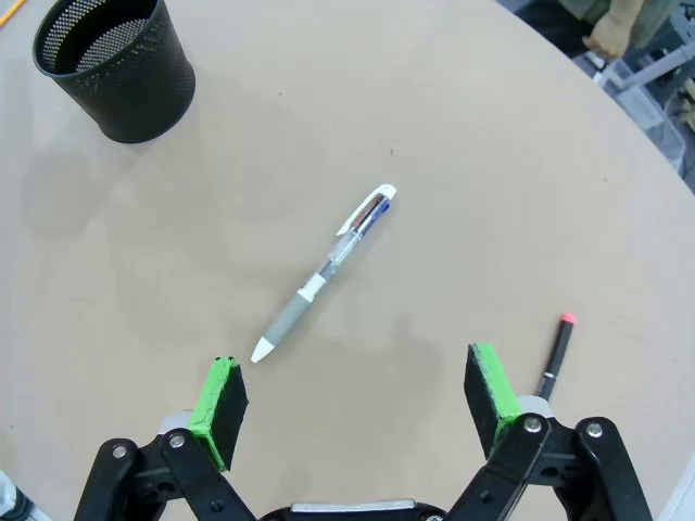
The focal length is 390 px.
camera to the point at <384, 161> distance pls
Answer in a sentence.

Measured from the camera, the point at <384, 161> is 259 mm away.

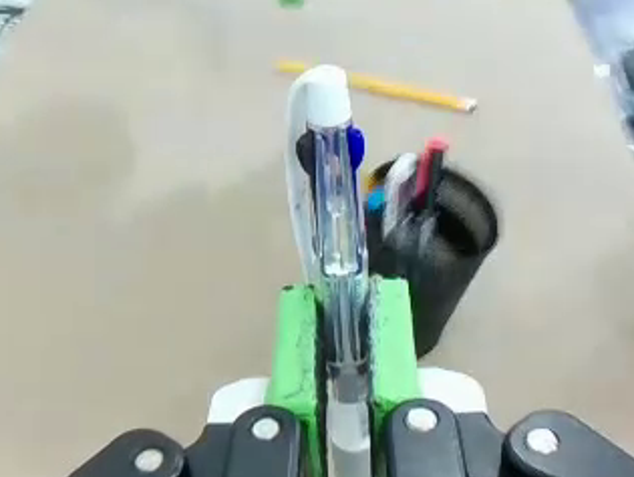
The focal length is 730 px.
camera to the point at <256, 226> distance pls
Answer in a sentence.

Measured from the camera, the point at <256, 226> is 493 mm away.

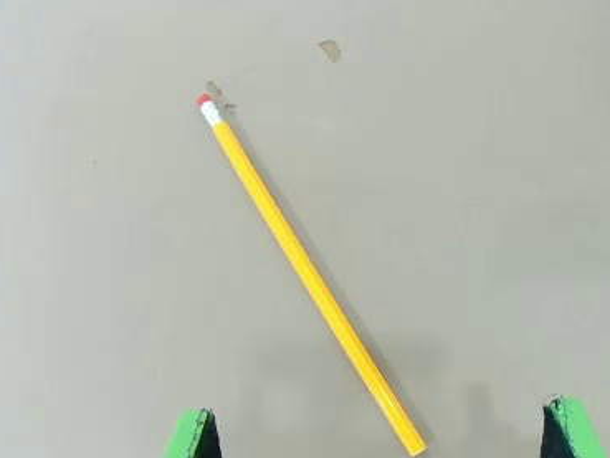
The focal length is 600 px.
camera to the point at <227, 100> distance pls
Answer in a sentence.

Measured from the camera, the point at <227, 100> is 278 mm away.

